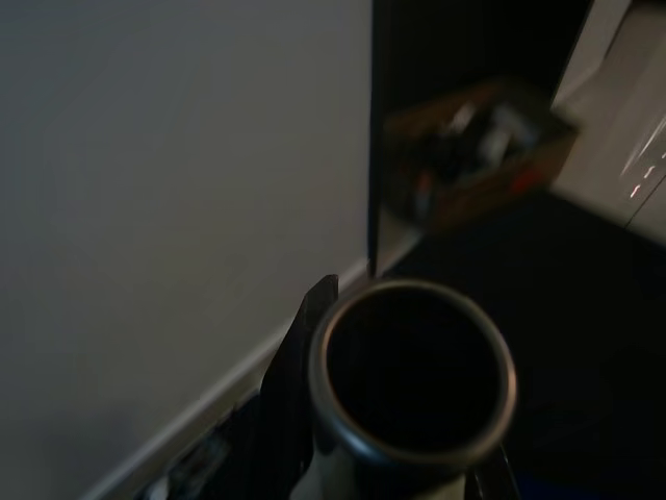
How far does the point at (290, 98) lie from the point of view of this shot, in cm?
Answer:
41.3
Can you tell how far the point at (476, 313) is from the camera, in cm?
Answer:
6.3
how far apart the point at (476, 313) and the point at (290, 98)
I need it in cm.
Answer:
39.0
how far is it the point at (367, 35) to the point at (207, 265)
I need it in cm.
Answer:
30.1
